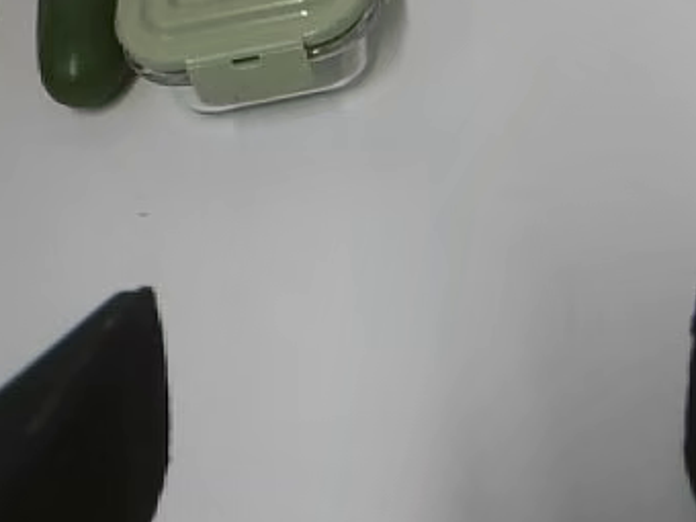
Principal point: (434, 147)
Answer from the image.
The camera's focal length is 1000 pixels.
From the gripper's fingertips, what is the position of the cucumber, in inches? Axes: x forward, y left, z up. -> (11.5, 5.6, 2.2)
